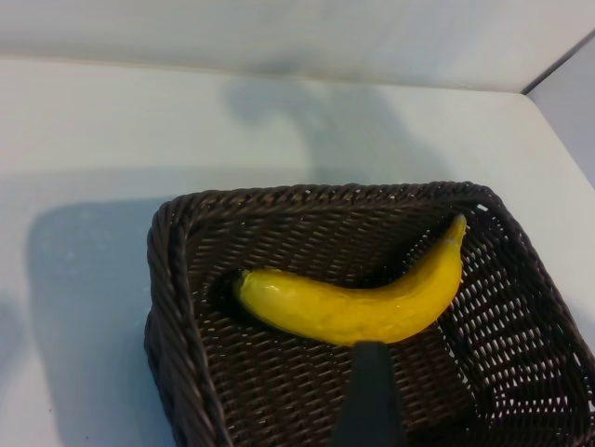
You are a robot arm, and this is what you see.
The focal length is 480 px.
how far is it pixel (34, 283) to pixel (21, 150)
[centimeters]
about 8.2 cm
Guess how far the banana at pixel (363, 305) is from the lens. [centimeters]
about 28.5 cm
